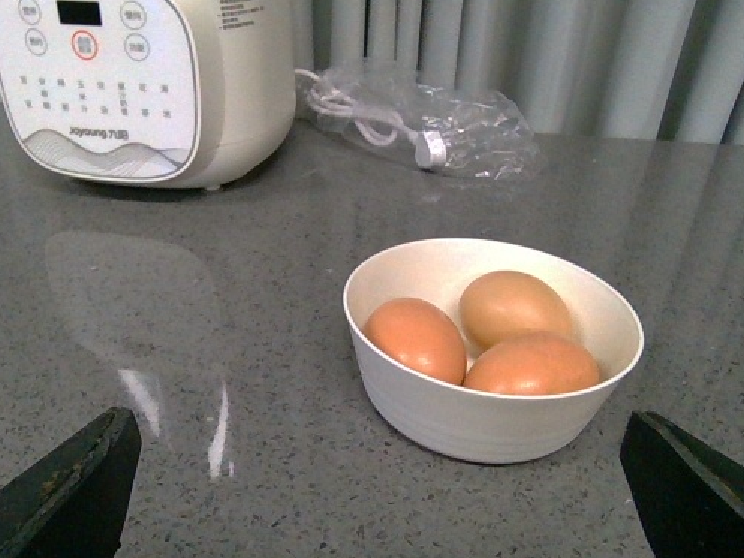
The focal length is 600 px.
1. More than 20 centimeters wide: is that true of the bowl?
Nope.
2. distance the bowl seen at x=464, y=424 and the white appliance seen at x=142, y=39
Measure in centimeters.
About 30.9 centimeters.
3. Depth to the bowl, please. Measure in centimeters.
About 20.8 centimeters.
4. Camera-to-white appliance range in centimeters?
About 37.2 centimeters.
